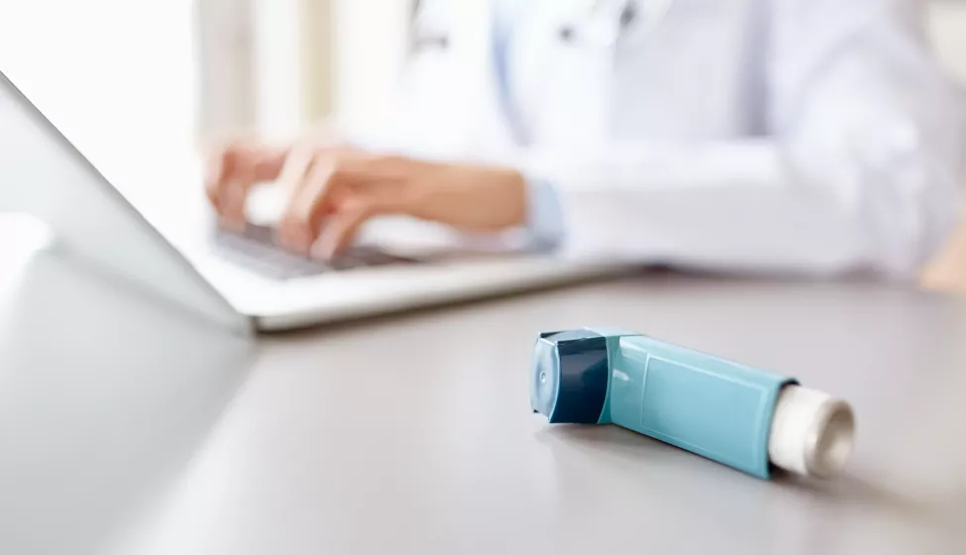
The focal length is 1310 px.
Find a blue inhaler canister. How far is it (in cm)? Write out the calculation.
Position in the image: (691, 402)
Edges: (533, 361), (851, 444)
Span in pixels = √((851 − 533)² + (444 − 361)²) = 329 px
Actual span ≈ 9.4 cm
Depth = focal length × actual span / span in pixels = 1310 × 9.4 / 329 = 37.4 cm
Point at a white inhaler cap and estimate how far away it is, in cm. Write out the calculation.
Position in the image: (810, 432)
Edges: (783, 388), (835, 473)
Span in pixels = √((835 − 783)² + (473 − 388)²) = 100 px
Actual span ≈ 2.8 cm
Depth = focal length × actual span / span in pixels = 1310 × 2.8 / 100 = 36.7 cm
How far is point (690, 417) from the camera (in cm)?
37.6
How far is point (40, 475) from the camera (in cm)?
35.7
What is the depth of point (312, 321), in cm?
47.4
